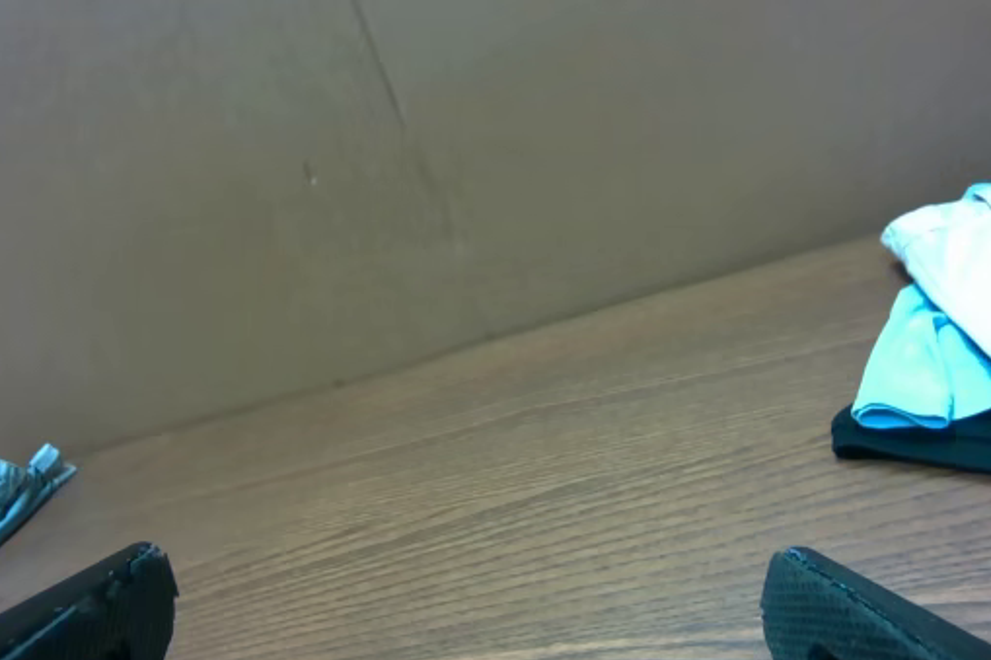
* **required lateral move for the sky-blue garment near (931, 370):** right
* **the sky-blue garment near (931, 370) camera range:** 33 centimetres
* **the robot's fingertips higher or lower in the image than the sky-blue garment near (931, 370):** lower
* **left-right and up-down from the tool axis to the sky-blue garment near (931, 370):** 24 centimetres right and 8 centimetres down
